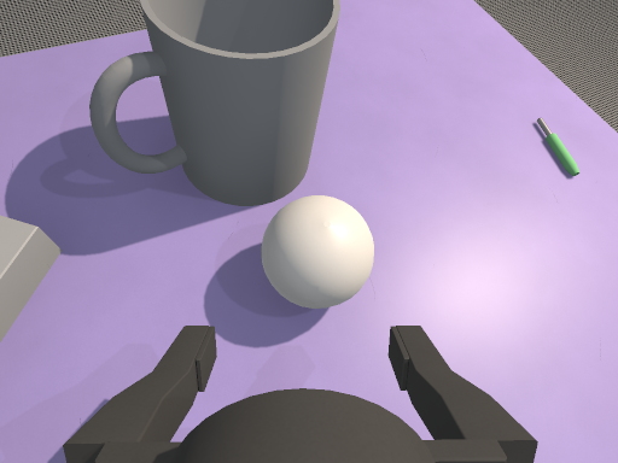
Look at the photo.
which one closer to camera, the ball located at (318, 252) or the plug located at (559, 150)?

It's the ball.

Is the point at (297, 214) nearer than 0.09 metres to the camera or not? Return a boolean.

false

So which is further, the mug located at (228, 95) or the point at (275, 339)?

Probably the point at (275, 339).

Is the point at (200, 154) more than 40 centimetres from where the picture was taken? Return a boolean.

false

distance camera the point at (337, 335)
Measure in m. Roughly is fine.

The point at (337, 335) sits about 0.20 metres away.

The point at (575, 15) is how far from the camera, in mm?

It's about 1964 millimetres away.

